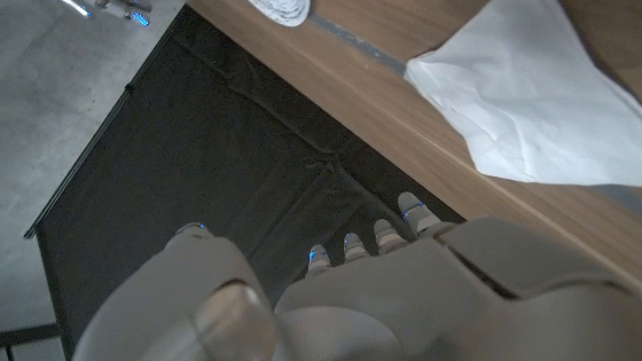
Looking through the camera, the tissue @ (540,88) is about seventeen centimetres away.
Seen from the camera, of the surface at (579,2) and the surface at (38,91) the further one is the surface at (38,91).
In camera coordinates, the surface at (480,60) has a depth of nineteen centimetres.
